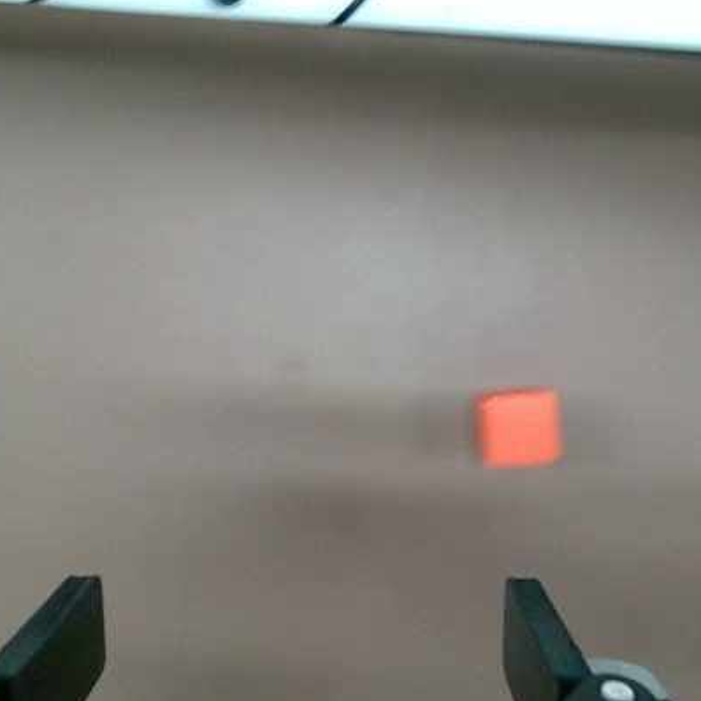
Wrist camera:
After a 8.2 inches push forward along its pointing axis, is the end effector still shy of the red block @ (515, 420)? Reply YES or NO.

YES.

What is the lateral distance, with direction, from the gripper tips to the red block @ (515, 420)? Tell me briefly.

Just about 5 inches right.

